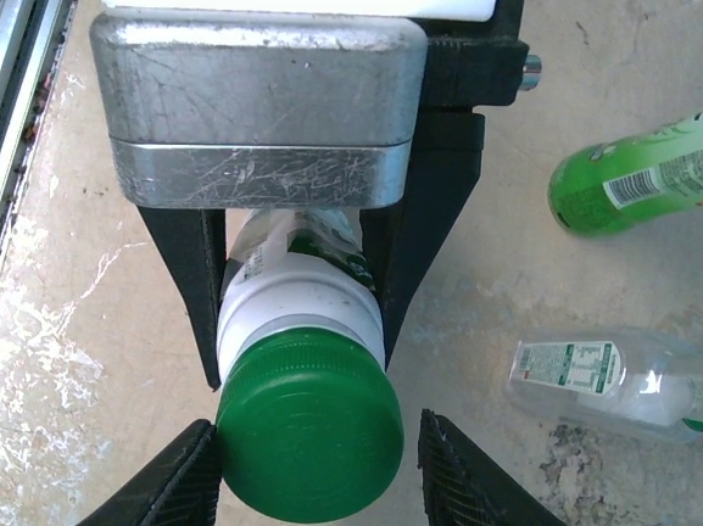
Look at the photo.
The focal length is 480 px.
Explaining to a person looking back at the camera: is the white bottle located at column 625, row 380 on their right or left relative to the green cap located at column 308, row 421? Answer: Left.
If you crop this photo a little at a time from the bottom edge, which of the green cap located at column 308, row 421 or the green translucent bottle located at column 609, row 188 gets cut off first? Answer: The green cap.
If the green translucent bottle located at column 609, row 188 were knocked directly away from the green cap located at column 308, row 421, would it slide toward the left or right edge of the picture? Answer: Right.
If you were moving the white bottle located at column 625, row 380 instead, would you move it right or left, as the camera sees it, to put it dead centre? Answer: Left.
